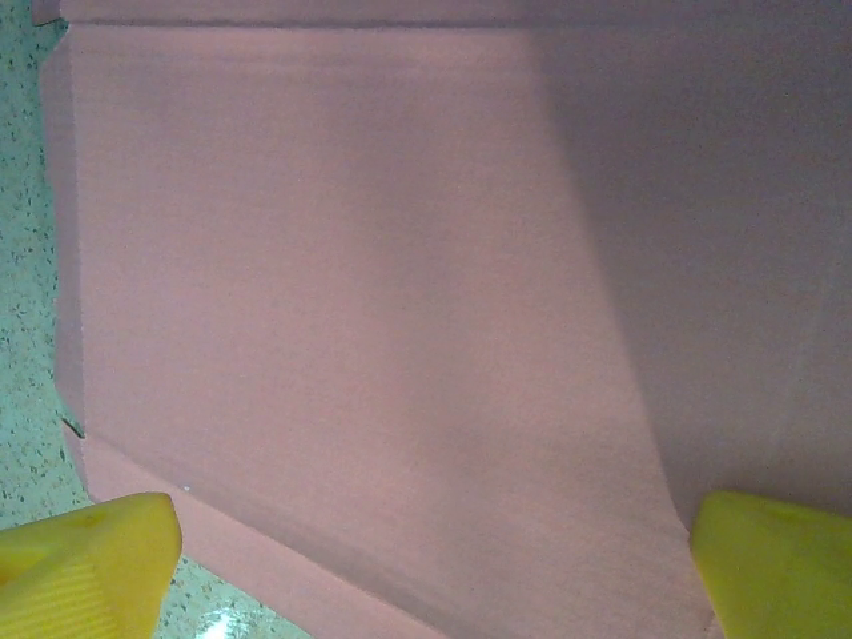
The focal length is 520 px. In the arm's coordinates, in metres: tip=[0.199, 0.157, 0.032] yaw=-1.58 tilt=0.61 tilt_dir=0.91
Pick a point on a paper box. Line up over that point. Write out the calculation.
Paper box: at (373, 266)
Going straight down, the gripper lands at: (487, 473)
Error right in the picture ≈ -0.028 m
Error up in the picture ≈ 0.045 m
Picture right, in the arm's axes = (cos(yaw), sin(yaw)) = (cos(-1.58), sin(-1.58)) = (-0.009, -1.000)
Picture up, in the arm's axes = (-sin(yaw), cos(yaw)) = (1.000, -0.009)
Move = error right × picture right + error up × picture up = -0.028 × (-0.009, -1.000) + 0.045 × (1.000, -0.009) = (0.045, 0.028) m
Target = tip + move = (0.199, 0.157) + (0.045, 0.028) = (0.244, 0.185) m
Length of the move = √(0.045² + 0.028²) = 0.053 m
Lined up before the move (within 0.02 m)? 0.053 ≥ 0.02, so no
